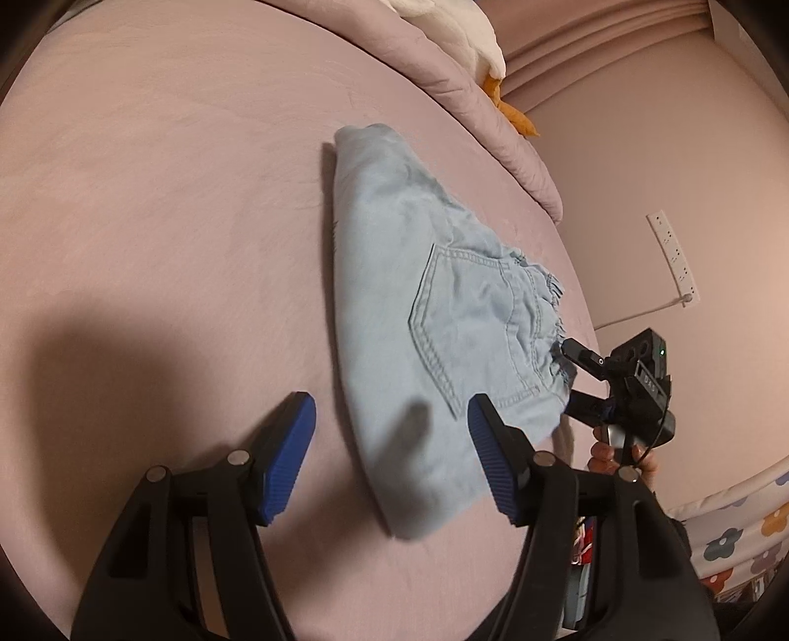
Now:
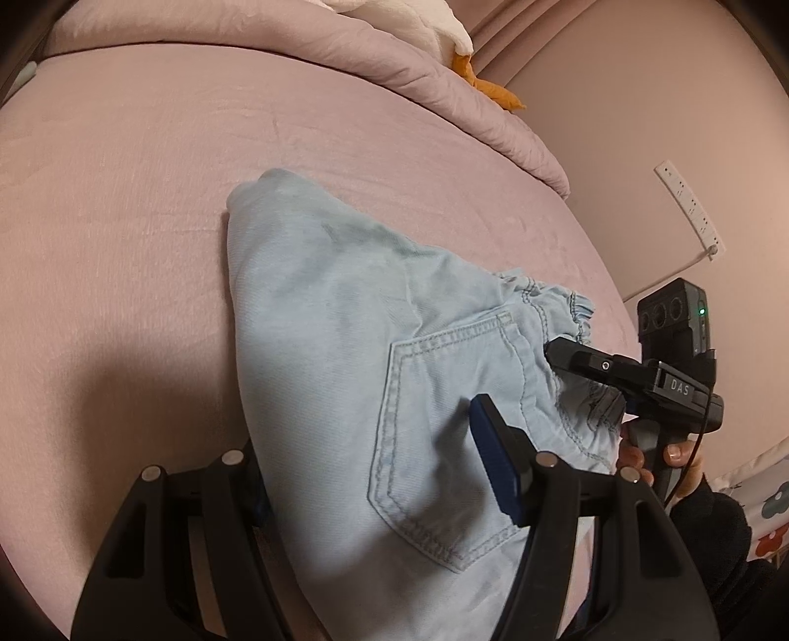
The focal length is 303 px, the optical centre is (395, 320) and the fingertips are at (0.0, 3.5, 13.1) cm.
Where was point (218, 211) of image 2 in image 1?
[319, 140]
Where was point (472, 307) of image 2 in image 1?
[483, 247]
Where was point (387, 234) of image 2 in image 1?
[437, 185]
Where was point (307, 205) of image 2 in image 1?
[400, 151]
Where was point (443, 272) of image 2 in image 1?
[467, 220]
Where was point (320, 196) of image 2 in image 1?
[407, 149]
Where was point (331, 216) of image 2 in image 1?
[411, 161]
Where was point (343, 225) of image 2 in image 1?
[416, 169]
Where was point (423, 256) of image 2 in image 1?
[455, 208]
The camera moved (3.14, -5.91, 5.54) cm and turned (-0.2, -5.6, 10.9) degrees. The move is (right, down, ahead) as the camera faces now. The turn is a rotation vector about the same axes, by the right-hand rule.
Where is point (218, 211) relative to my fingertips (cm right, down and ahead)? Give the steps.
Match in image 1: (319, 140)
Lens distortion: too large to triangulate
Depth ≈ 12.5 cm
Right of the camera ≈ -8.8 cm
Down from the camera ≈ -5.4 cm
From the fingertips = (right, down, depth) - fingertips = (-8.8, -5.4, 12.5) - (0.0, 3.5, 13.1) = (-8.8, -8.9, -0.6) cm
If I closed now, would that point be between the fingertips? no
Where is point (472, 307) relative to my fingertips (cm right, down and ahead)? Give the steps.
Match in image 1: (483, 247)
Lens distortion: too large to triangulate
Depth ≈ 14.8 cm
Right of the camera ≈ 3.9 cm
Down from the camera ≈ -0.7 cm
From the fingertips = (right, down, depth) - fingertips = (3.9, -0.7, 14.8) - (0.0, 3.5, 13.1) = (3.9, -4.2, 1.7) cm
If I closed now, would that point be between the fingertips? no
